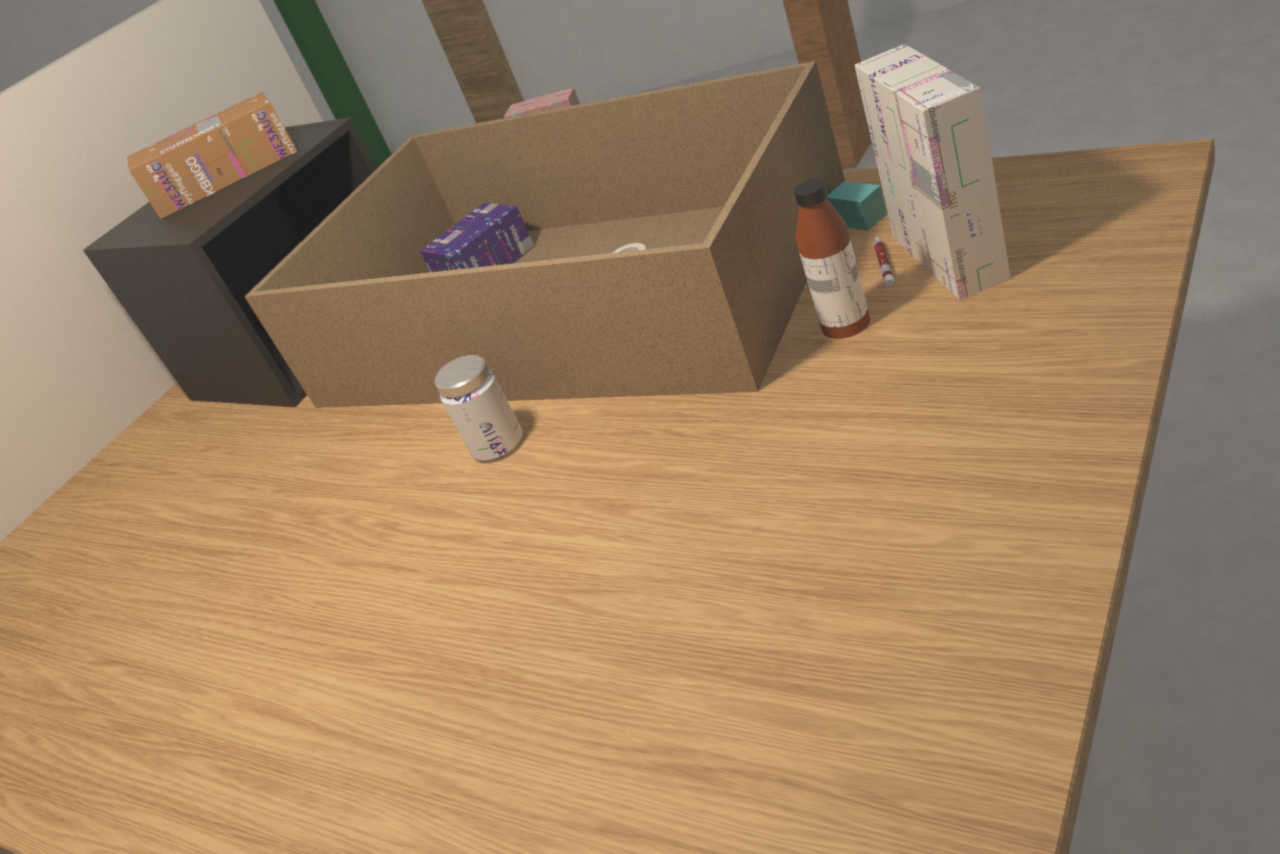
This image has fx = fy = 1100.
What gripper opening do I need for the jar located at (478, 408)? 0.06 m
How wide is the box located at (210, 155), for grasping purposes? 0.08 m
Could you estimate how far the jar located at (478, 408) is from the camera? 1.12 m
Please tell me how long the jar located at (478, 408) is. 0.11 m
